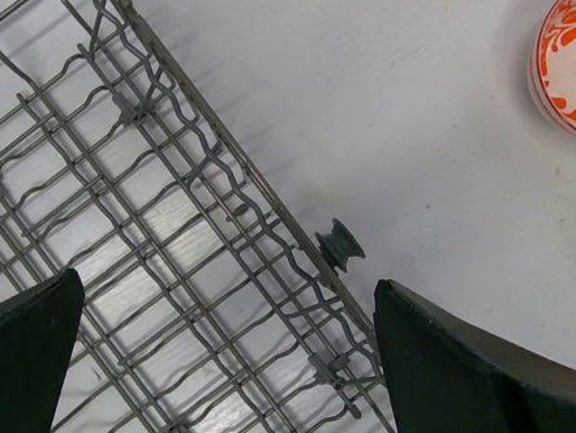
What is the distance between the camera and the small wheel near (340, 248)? 0.290 meters.
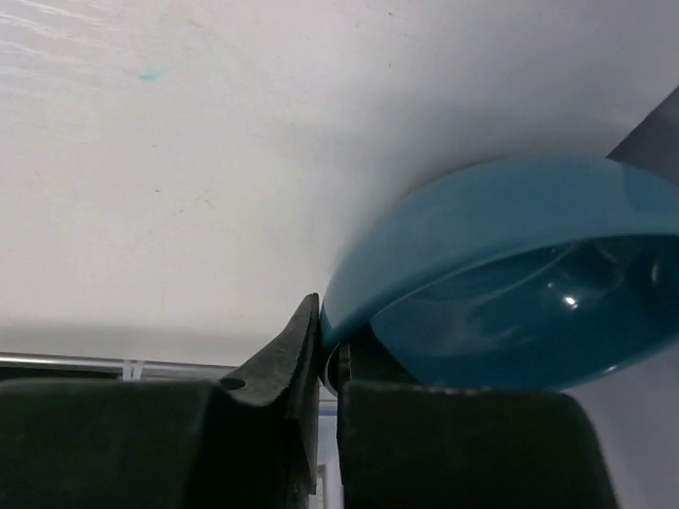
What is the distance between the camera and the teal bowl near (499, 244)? 0.084 meters.
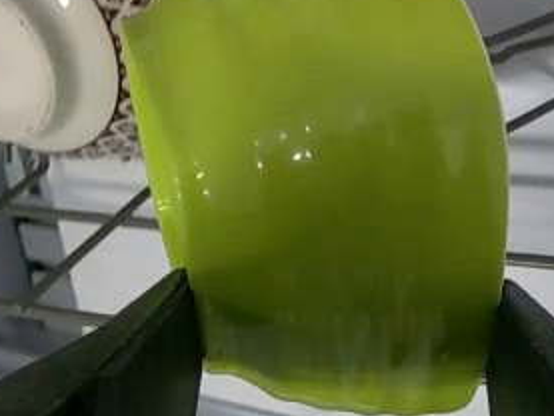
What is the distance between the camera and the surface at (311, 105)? 0.121 meters.
